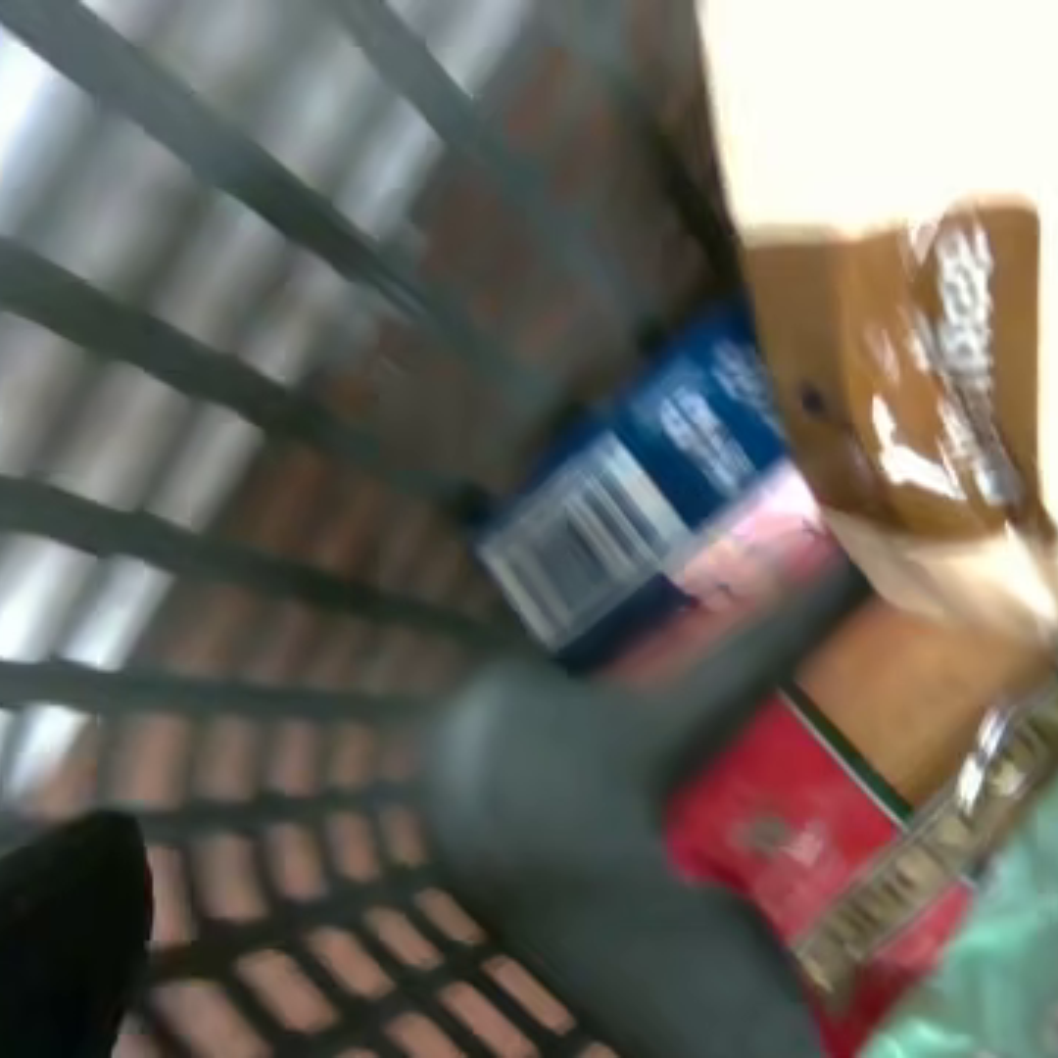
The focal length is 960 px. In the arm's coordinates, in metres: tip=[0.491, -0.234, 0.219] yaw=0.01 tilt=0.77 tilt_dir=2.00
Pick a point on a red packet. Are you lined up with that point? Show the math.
Red packet: at (806, 809)
Where the gripper would land if lowered straight down: (799, 803)
Gap right in the picture ≈ 0.002 m
Gap up in the picture ≈ -0.001 m
Picture right, in the arm's axes = (cos(yaw), sin(yaw)) = (cos(0.01), sin(0.01)) = (1.000, 0.010)
Picture up, in the arm's axes = (-sin(yaw), cos(yaw)) = (-0.010, 1.000)
Move = gap right * picture right + gap up * picture up = 0.002 * (1.000, 0.010) + (-0.001) * (-0.010, 1.000) = (0.002, -0.001) m
Goal = tip + move = (0.491, -0.234) + (0.002, -0.001) = (0.493, -0.235) m
Distance to move = sqrt(0.002^2 + (-0.001)^2) = 0.002 m
Lined up (within 0.02 m)? 0.002 < 0.02, so yes
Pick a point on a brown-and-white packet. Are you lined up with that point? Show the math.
Brown-and-white packet: at (953, 351)
Where the gripper would land if lowered straight down: (799, 803)
Gap right in the picture ≈ 0.044 m
Gap up in the picture ≈ 0.088 m
Picture right, in the arm's axes = (cos(yaw), sin(yaw)) = (cos(0.01), sin(0.01)) = (1.000, 0.010)
Picture up, in the arm's axes = (-sin(yaw), cos(yaw)) = (-0.010, 1.000)
Move = gap right * picture right + gap up * picture up = 0.044 * (1.000, 0.010) + 0.088 * (-0.010, 1.000) = (0.043, 0.088) m
Goal = tip + move = (0.491, -0.234) + (0.043, 0.088) = (0.534, -0.146) m
Distance to move = sqrt(0.043^2 + 0.088^2) = 0.098 m
Lined up (within 0.02 m)? 0.098 >= 0.02, so no
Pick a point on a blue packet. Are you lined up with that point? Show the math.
Blue packet: at (639, 483)
Where the gripper would land if lowered straight down: (799, 803)
Gap right in the picture ≈ -0.029 m
Gap up in the picture ≈ 0.076 m
Picture right, in the arm's axes = (cos(yaw), sin(yaw)) = (cos(0.01), sin(0.01)) = (1.000, 0.010)
Picture up, in the arm's axes = (-sin(yaw), cos(yaw)) = (-0.010, 1.000)
Move = gap right * picture right + gap up * picture up = -0.029 * (1.000, 0.010) + 0.076 * (-0.010, 1.000) = (-0.030, 0.076) m
Goal = tip + move = (0.491, -0.234) + (-0.030, 0.076) = (0.461, -0.158) m
Distance to move = sqrt((-0.030)^2 + 0.076^2) = 0.082 m
Lined up (within 0.02 m)? 0.082 >= 0.02, so no
